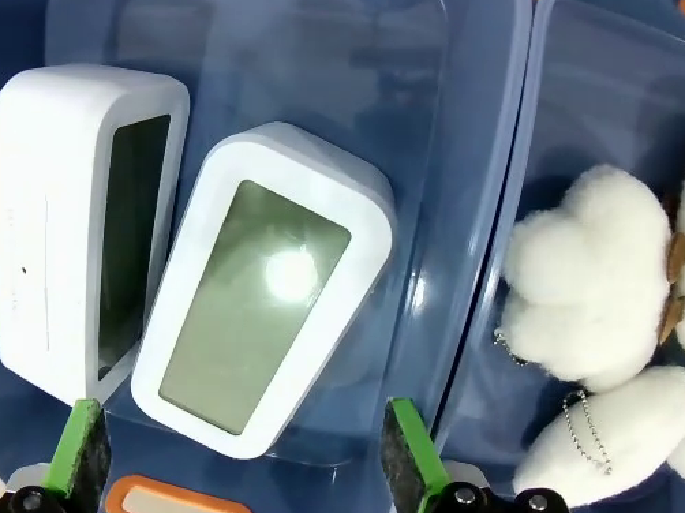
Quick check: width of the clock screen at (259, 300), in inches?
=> Something like 1.6 inches.
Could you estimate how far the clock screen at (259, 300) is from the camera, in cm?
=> Estimated at 17.8 centimetres.
